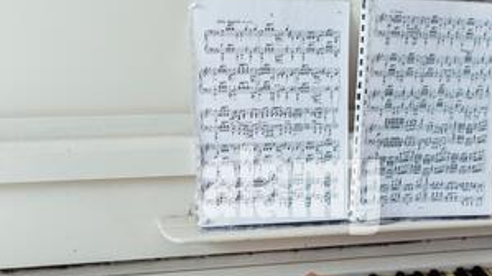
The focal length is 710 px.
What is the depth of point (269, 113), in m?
1.234
